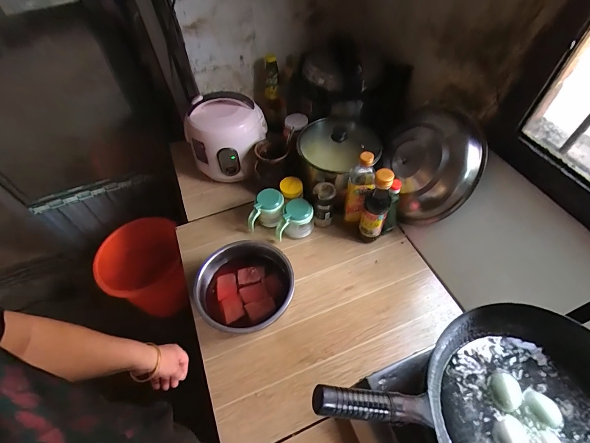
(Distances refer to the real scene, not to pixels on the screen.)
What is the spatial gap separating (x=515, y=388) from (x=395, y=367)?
0.594ft

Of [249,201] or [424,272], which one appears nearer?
[424,272]

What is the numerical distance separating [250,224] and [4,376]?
66.9 centimetres

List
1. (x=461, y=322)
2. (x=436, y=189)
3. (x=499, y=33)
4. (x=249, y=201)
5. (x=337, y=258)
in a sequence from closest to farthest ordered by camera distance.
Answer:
(x=461, y=322) → (x=499, y=33) → (x=436, y=189) → (x=337, y=258) → (x=249, y=201)

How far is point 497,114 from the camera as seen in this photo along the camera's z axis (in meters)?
0.671

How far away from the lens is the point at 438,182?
2.428 ft

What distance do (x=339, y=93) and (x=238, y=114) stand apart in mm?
276

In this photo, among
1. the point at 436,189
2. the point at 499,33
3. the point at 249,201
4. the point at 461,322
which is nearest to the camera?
the point at 461,322

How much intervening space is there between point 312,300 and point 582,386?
19.48 inches

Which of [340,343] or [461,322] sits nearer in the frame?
[461,322]

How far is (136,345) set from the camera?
517 millimetres

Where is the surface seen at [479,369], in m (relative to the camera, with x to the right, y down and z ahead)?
(0.293, 0.235, 0.498)

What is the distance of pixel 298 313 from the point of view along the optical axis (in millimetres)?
746

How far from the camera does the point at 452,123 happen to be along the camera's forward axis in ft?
2.523

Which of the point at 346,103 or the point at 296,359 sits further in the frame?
the point at 346,103

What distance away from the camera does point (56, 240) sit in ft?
4.636

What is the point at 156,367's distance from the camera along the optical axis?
55.2 centimetres

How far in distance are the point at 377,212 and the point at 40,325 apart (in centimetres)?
64.5

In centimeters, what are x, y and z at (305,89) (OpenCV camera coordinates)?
(3.1, -38.2, 90.3)

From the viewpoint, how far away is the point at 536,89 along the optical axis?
586 mm

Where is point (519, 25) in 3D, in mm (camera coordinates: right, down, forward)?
(410, -358, 572)

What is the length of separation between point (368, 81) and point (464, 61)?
0.230m

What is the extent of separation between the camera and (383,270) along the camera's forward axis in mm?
804
